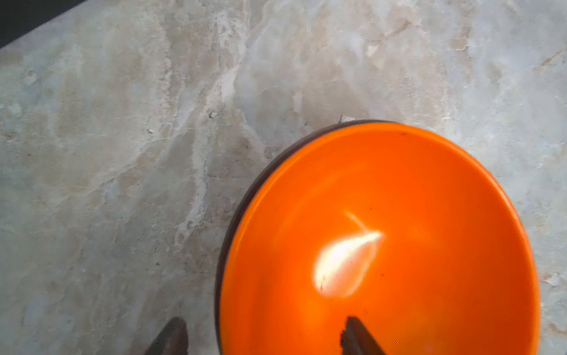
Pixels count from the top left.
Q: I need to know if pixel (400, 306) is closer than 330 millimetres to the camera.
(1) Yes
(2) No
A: 1
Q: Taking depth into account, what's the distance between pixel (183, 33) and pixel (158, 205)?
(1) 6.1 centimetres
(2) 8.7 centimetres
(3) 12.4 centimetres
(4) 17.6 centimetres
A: 2
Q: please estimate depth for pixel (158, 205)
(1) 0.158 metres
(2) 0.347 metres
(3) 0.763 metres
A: 1
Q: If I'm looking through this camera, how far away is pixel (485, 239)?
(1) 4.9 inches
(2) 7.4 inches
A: 1
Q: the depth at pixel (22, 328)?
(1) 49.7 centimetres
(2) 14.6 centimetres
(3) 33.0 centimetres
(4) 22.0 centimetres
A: 2
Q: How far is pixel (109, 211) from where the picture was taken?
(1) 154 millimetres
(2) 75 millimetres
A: 1
